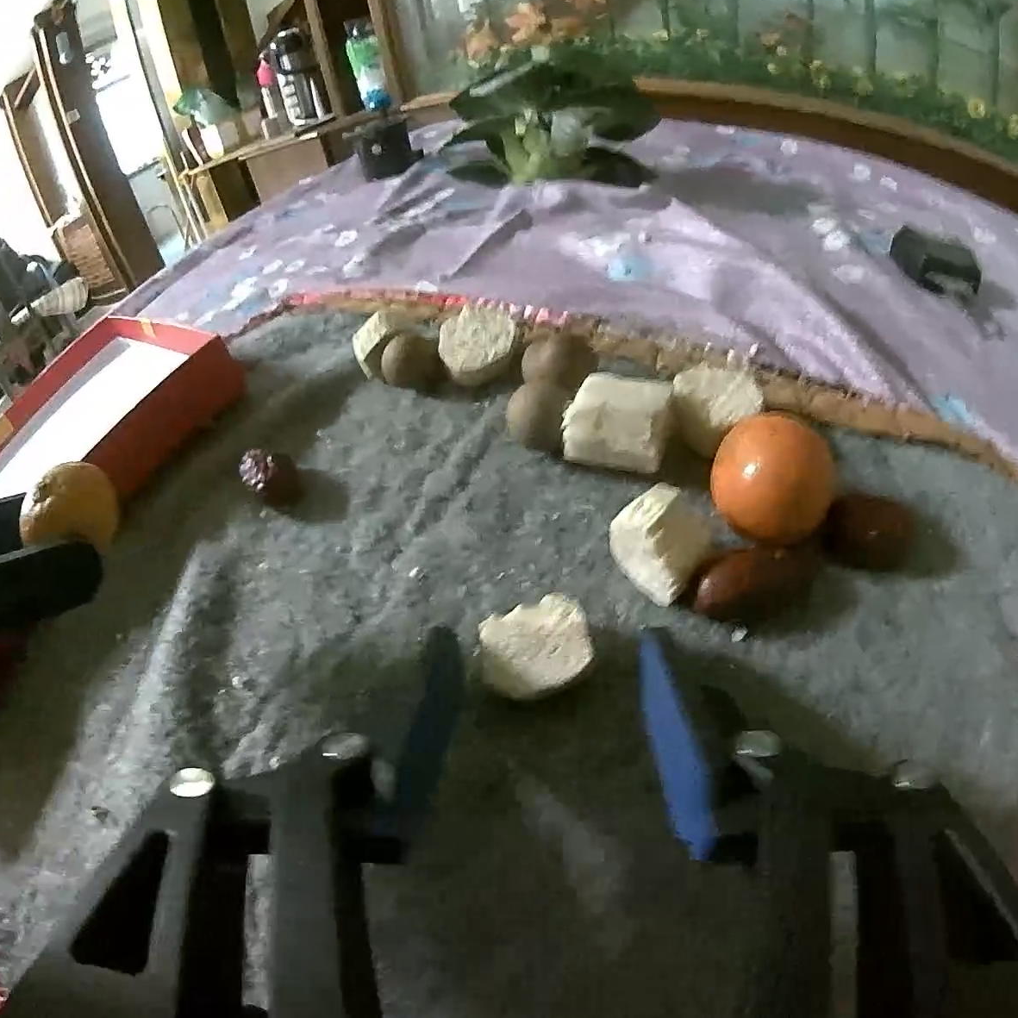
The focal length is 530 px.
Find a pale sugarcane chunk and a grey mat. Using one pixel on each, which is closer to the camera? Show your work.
Pale sugarcane chunk: at (536, 657), depth ~ 11.4 cm
Grey mat: at (407, 571), depth ~ 14.9 cm
Compare the depths: 11.4 < 14.9
Closer: pale sugarcane chunk
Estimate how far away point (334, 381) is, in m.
0.208
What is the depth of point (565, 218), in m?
0.298
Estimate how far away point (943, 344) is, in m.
0.194
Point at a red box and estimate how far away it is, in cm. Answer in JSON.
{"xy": [178, 402], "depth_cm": 18.6}
